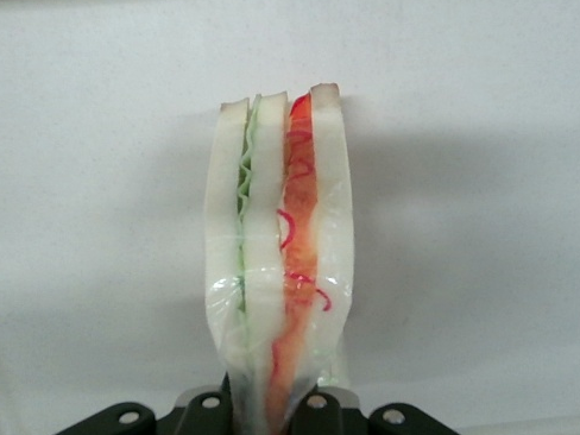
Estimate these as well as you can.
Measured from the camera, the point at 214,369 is 24.8 centimeters away.
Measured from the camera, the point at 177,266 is 23.1 centimeters away.
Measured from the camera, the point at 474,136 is 21.2 centimeters away.
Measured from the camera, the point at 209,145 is 21.4 centimeters away.
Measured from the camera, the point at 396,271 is 23.2 centimeters away.
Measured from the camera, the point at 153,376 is 24.9 centimeters away.
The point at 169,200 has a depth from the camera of 22.1 centimeters.
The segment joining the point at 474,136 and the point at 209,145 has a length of 12.4 centimeters.
